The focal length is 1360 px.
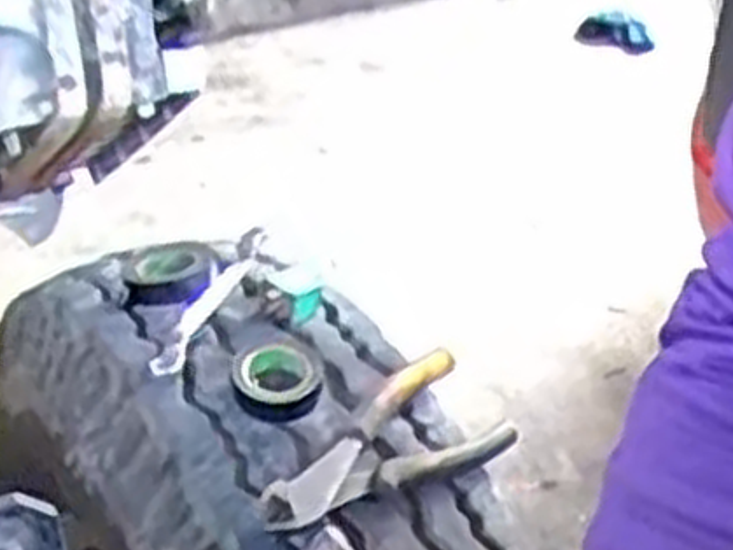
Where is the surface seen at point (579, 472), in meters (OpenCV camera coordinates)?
(0.276, 0.254, 1.748)

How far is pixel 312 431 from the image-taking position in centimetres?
72.5

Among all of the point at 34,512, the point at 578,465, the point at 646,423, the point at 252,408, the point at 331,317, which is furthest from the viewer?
the point at 578,465

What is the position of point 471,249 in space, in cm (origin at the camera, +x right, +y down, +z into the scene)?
(18.1, -4.3, 234.8)

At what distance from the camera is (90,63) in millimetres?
1056

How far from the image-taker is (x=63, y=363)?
2.780ft

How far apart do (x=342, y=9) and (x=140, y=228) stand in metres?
0.812

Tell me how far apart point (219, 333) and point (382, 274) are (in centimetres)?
150.1

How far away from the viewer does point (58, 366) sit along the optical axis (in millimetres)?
851

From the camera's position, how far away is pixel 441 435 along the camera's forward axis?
761 mm

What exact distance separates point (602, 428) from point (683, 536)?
4.985 ft

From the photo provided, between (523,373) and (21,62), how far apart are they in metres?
1.287

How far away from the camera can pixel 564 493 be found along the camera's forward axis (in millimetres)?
1722

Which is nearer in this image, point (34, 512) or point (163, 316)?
point (34, 512)

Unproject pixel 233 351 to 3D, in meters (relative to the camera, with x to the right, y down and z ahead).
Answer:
(-0.075, 0.043, 0.766)

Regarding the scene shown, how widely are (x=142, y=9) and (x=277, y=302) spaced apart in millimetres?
398

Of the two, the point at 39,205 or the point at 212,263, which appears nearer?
the point at 212,263

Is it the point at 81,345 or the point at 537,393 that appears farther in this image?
the point at 537,393

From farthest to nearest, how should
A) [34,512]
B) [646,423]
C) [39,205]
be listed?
1. [39,205]
2. [646,423]
3. [34,512]

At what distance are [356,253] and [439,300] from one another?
162 mm

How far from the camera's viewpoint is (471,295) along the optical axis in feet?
7.598

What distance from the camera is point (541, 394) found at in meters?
1.928

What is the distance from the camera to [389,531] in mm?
700
